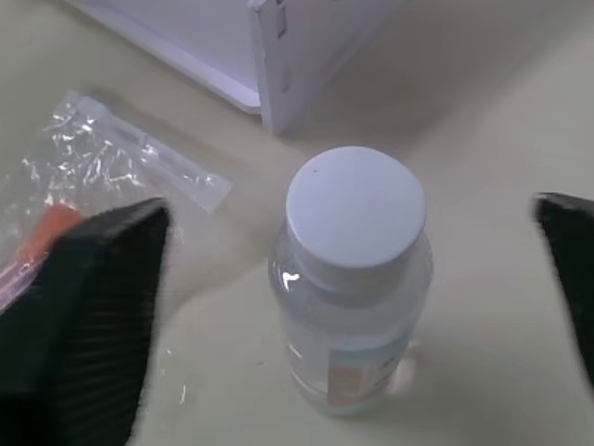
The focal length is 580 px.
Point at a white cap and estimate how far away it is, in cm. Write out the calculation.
Pixel: (356, 215)
Endpoints: (355, 147), (355, 291)
Span in the image = 291 - 147 = 144 px
Real span ~ 2.5 cm
Distance from the camera = focal length * real span / span in the image = 580 * 2.5 / 144 = 10.1 cm
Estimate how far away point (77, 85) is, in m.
0.240
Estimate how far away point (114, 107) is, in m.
0.233
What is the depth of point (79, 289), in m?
0.066
